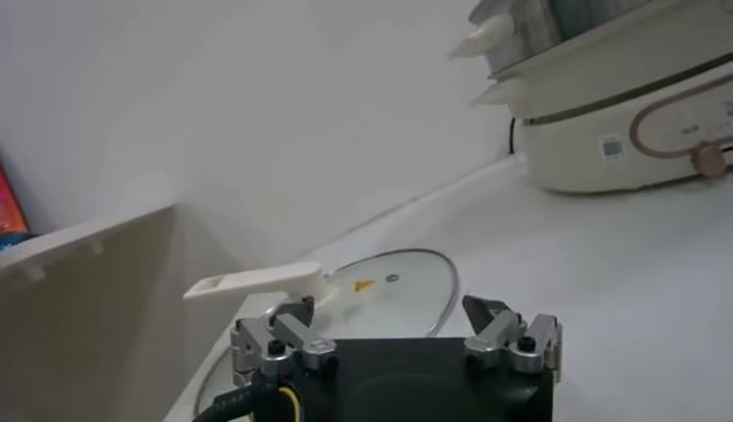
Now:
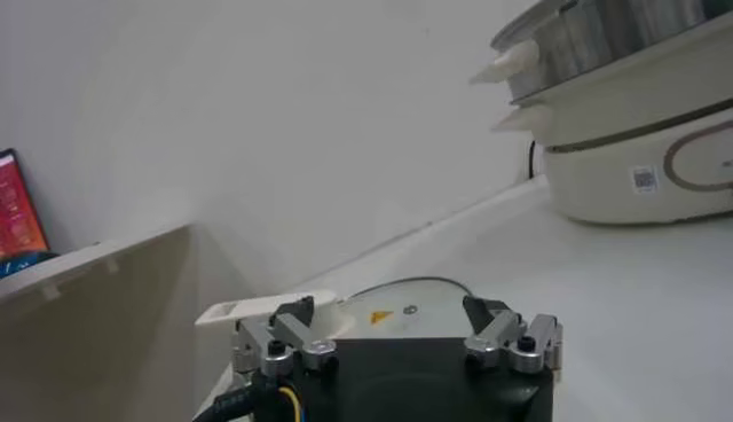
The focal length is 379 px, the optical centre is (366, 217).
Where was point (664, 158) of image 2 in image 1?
[630, 127]
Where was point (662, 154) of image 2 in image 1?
[628, 123]
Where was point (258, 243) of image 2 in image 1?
[244, 222]
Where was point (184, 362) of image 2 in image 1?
[175, 341]
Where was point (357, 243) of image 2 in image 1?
[343, 220]
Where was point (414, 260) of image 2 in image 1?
[397, 234]
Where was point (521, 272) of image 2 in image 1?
[498, 240]
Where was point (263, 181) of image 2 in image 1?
[248, 160]
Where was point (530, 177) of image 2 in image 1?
[511, 152]
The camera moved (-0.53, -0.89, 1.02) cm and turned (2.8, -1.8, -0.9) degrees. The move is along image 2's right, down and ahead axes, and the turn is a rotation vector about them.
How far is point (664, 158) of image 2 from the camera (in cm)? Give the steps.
Same point in image 1: (630, 127)
Lens distortion: small
Corrected for the turn = (630, 127) rotated by (-2.8, 1.8, 0.9) degrees = (647, 149)
Disparity in x = 647 - 664 = -17 px
Pixels from centre = 647 - 366 = 281 px
Depth = (focal length * move right - pixels from centre * move ahead) / disparity = (379 * (-0.53) - 281 * 1.02) / (-17) = (-200.87 - 286.62) / (-17) = -487.49 / (-17) = 28.7 cm
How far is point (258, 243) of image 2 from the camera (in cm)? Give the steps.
Same point in image 1: (244, 222)
Lens distortion: small
Corrected for the turn = (244, 222) rotated by (-2.8, 1.8, 0.9) degrees = (257, 239)
Disparity in y = 239 - 243 = -4 px, too small to triangulate
Depth by eye ~ 74.1 cm
